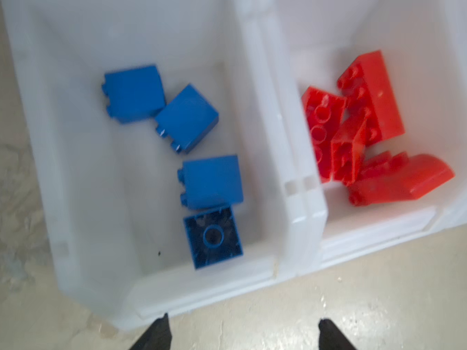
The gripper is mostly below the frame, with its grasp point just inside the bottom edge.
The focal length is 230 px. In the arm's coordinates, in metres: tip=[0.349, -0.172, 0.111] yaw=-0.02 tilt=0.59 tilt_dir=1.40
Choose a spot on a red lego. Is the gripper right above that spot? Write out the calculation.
Red lego: pixel (396, 179)
Spot straight below the gripper: (234, 294)
Gap right in the image: about 0.101 m
Gap up in the image: about 0.069 m
Image right, in the arm's axes = (cos(yaw), sin(yaw)) = (cos(-0.02), sin(-0.02)) = (1.000, -0.020)
Image up, in the arm's axes = (-sin(yaw), cos(yaw)) = (0.020, 1.000)
Move = gap right * image right + gap up * image up = 0.101 * (1.000, -0.020) + 0.069 * (0.020, 1.000) = (0.102, 0.067) m
Goal = tip + move = (0.349, -0.172) + (0.102, 0.067) = (0.451, -0.105) m
Length of the move = sqrt(0.102^2 + 0.067^2) = 0.122 m
Lined up (within 0.02 m)? 0.122 >= 0.02, so no
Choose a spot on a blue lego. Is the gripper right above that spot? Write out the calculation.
Blue lego: pixel (186, 120)
Spot straight below the gripper: (234, 294)
Gap right in the image: about -0.034 m
Gap up in the image: about 0.114 m
Image right, in the arm's axes = (cos(yaw), sin(yaw)) = (cos(-0.02), sin(-0.02)) = (1.000, -0.020)
Image up, in the arm's axes = (-sin(yaw), cos(yaw)) = (0.020, 1.000)
Move = gap right * image right + gap up * image up = -0.034 * (1.000, -0.020) + 0.114 * (0.020, 1.000) = (-0.032, 0.115) m
Goal = tip + move = (0.349, -0.172) + (-0.032, 0.115) = (0.317, -0.057) m
Length of the move = sqrt((-0.032)^2 + 0.115^2) = 0.119 m
Lined up (within 0.02 m)? 0.119 >= 0.02, so no
